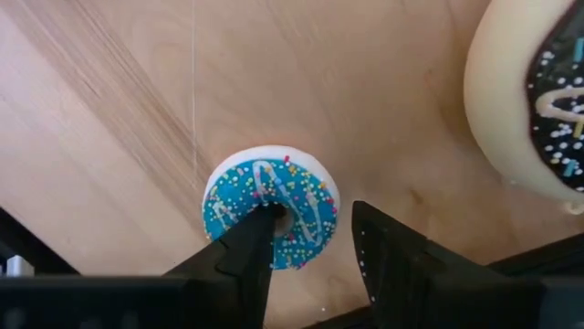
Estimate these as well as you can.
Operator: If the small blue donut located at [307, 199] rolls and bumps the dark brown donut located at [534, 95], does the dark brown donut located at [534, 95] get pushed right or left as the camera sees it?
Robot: Right
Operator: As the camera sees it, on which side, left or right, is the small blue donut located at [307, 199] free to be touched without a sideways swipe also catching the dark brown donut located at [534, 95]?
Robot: Left
